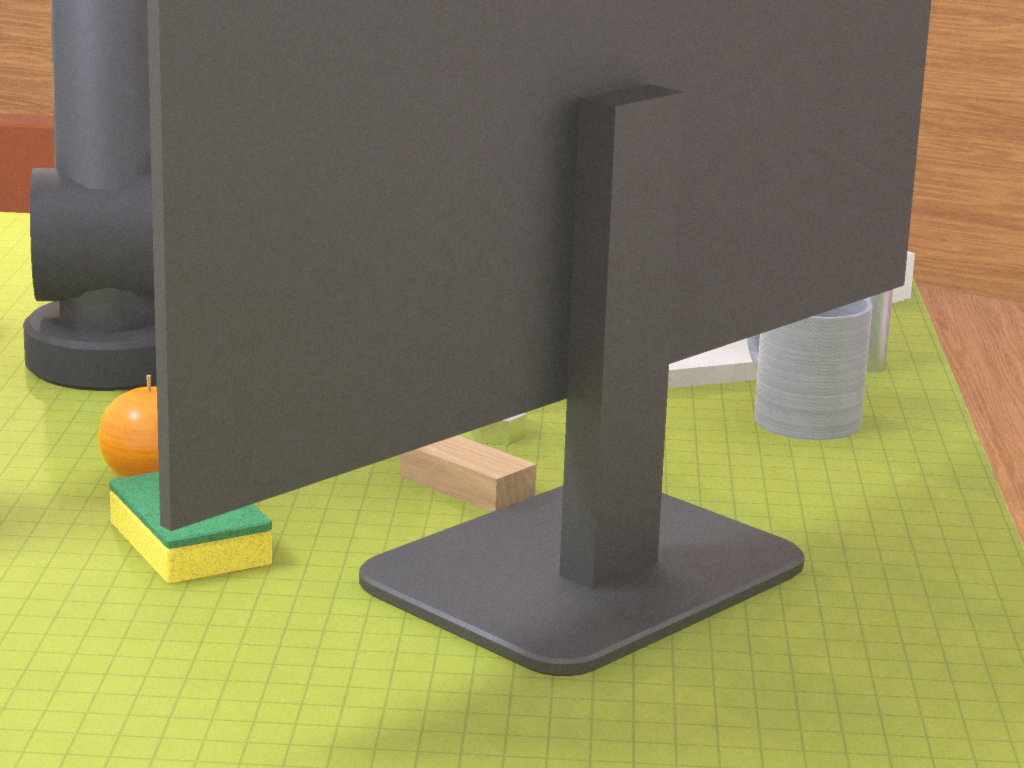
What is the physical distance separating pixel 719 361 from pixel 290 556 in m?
0.43

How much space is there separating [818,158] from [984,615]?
28.7cm

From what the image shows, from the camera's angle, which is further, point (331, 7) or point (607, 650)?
point (607, 650)

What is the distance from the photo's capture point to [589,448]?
1187 millimetres

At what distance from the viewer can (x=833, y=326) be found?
1.44m

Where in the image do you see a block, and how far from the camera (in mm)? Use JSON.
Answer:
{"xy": [471, 472], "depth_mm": 1336}

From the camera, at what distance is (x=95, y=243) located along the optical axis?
4.879 ft

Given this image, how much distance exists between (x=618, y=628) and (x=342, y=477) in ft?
0.91

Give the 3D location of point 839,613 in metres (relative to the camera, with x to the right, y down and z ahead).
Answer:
(0.181, 0.126, 1.214)

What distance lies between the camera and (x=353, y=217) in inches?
41.02

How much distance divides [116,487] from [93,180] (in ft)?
0.98

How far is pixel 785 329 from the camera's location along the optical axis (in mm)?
1448

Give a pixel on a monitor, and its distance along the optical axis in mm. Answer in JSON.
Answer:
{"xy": [511, 266], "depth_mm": 1132}

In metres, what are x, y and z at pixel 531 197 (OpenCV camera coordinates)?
(0.010, -0.096, 1.130)

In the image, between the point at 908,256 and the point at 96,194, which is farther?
the point at 908,256

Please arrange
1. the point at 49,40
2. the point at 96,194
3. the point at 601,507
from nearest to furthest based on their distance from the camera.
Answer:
the point at 601,507
the point at 96,194
the point at 49,40

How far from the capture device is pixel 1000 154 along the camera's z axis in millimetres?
4711

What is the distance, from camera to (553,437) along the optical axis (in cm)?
145.4

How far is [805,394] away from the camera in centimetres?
145.5
